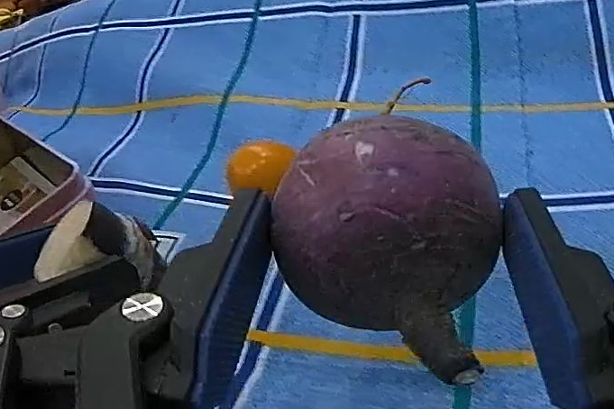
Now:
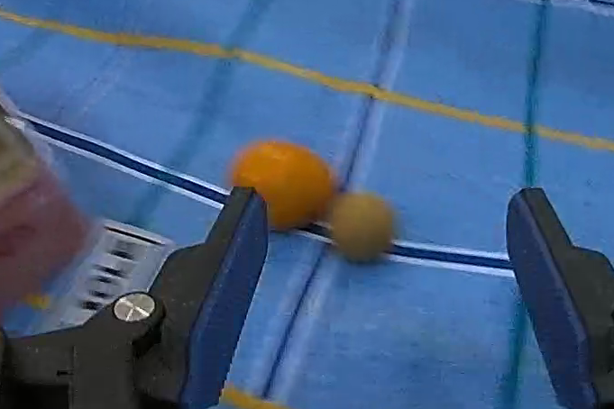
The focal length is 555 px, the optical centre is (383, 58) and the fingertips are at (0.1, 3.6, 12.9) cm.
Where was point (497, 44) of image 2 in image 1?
[438, 49]
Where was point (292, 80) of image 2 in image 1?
[274, 110]
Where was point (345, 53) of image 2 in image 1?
[314, 82]
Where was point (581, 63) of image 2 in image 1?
[512, 48]
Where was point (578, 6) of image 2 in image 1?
[502, 4]
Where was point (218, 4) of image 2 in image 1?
[209, 66]
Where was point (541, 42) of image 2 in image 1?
[476, 39]
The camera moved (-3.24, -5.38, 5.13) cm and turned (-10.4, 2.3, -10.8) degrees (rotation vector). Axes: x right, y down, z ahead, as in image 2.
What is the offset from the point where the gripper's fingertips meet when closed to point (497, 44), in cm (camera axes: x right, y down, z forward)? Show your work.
In image 1: (438, 49)
Lens distortion: small
Without the rotation = (438, 49) rotated by (10.4, -2.3, 10.8) degrees = (427, -44)
Disparity in y = -44 - 44 = -88 px
Pixels from centre = -44 - 58 = -102 px
Depth = (focal length · move down - pixels from centre · move ahead) / disparity = (555 · (-5.38) - (-102) · 5.13) / (-88) = (-2985.9 - (-523.26)) / (-88) = -2462.64 / (-88) = 28.0 cm
Right of the camera = (x - centre x) · depth / focal length = (497 - 383) · 28.0 / 555 = 5.8 cm
Down from the camera = (y - centre y) · depth / focal length = (44 - 58) · 28.0 / 555 = -0.7 cm
From the fingertips = (right, down, depth) - fingertips = (5.8, -0.7, 28.0) - (0.1, 3.6, 12.9) = (5.7, -4.3, 15.1) cm
Between the fingers? no
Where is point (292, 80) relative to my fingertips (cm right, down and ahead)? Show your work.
In image 1: (274, 110)
Lens distortion: small
Without the rotation = (274, 110) rotated by (10.4, -2.3, 10.8) degrees = (252, -14)
Disparity in y = -14 - 80 = -94 px
Pixels from centre = -14 - 58 = -72 px
Depth = (focal length · move down - pixels from centre · move ahead) / disparity = (555 · (-5.38) - (-72) · 5.13) / (-94) = (-2985.9 - (-369.36)) / (-94) = -2616.54 / (-94) = 27.8 cm
Right of the camera = (x - centre x) · depth / focal length = (292 - 383) · 27.8 / 555 = -4.6 cm
Down from the camera = (y - centre y) · depth / focal length = (80 - 58) · 27.8 / 555 = 1.1 cm
From the fingertips = (right, down, depth) - fingertips = (-4.6, 1.1, 27.8) - (0.1, 3.6, 12.9) = (-4.7, -2.5, 14.9) cm
Between the fingers? no
